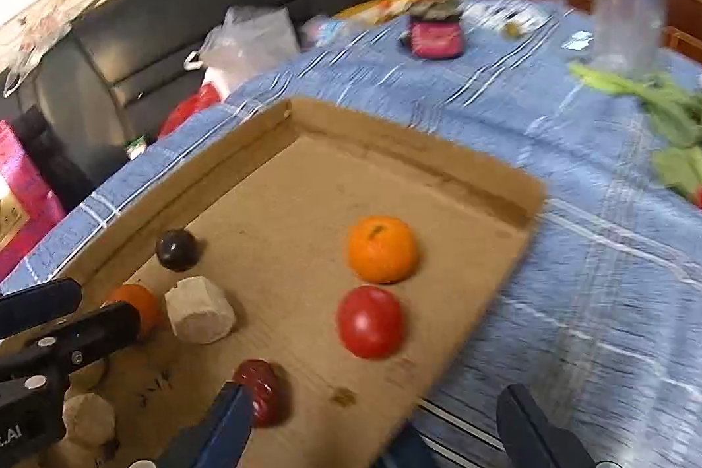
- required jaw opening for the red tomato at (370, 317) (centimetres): 3.0
